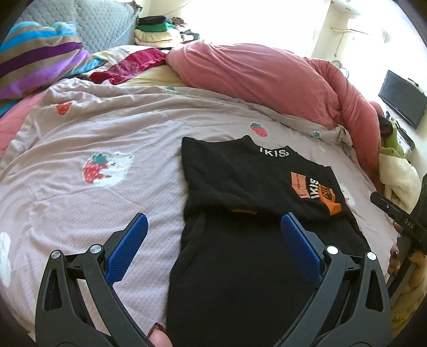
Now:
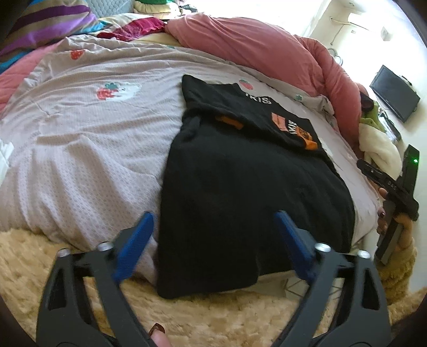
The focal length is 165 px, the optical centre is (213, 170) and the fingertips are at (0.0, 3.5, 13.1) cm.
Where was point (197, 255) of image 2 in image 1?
out of view
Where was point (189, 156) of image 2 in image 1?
[191, 297]
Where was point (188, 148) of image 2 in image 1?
[190, 282]
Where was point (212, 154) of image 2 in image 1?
[219, 284]
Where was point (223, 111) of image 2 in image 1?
[233, 201]
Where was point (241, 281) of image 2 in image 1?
out of view
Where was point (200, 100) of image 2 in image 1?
[205, 181]
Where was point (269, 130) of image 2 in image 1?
[288, 206]
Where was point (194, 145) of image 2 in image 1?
[197, 274]
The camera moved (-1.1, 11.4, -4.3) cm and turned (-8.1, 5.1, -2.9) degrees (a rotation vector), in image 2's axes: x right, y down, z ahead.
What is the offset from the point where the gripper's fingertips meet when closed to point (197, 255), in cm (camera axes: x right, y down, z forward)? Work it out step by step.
Same point in image 1: out of view, so can't triangulate
Depth by eye ~ 13.9 cm
Right of the camera ~ -1.5 cm
Down from the camera ~ 7.9 cm
Offset = (right, down, depth) - fingertips = (-1.5, 7.9, 13.9) - (0.0, 3.5, 13.1) = (-1.5, 4.4, 0.8) cm
If I closed now, would that point be between the fingertips? no
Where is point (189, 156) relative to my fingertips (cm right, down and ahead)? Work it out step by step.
Same point in image 1: (191, 297)
Lens distortion: too large to triangulate
Depth by eye ~ 17.9 cm
Right of the camera = (x - centre x) * depth / focal length = (189 - 213) * 17.9 / 165 = -2.6 cm
Down from the camera = (y - centre y) * depth / focal length = (156 - 170) * 17.9 / 165 = -1.5 cm
Offset = (right, down, depth) - fingertips = (-2.6, -1.5, 17.9) - (0.0, 3.5, 13.1) = (-2.6, -5.0, 4.8) cm
If I closed now, would that point be between the fingertips? no
